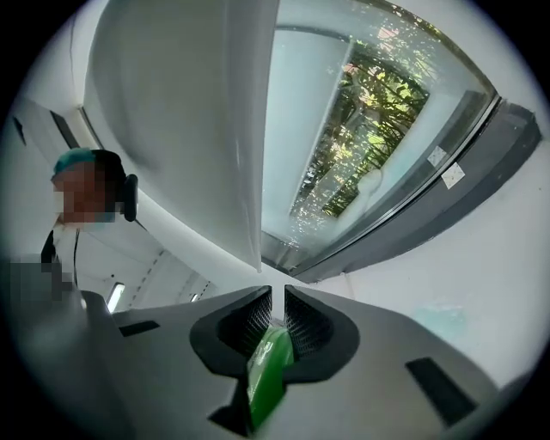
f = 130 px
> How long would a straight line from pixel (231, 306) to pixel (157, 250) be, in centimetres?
Best guess: 372.3 centimetres.
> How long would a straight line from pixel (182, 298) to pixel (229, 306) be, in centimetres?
Best guess: 586.0 centimetres.
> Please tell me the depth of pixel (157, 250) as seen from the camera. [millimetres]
About 2446 millimetres.
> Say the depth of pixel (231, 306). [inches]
It's 2.5 inches away.
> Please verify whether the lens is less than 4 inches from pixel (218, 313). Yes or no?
Yes.
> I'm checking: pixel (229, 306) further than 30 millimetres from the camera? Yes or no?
Yes.
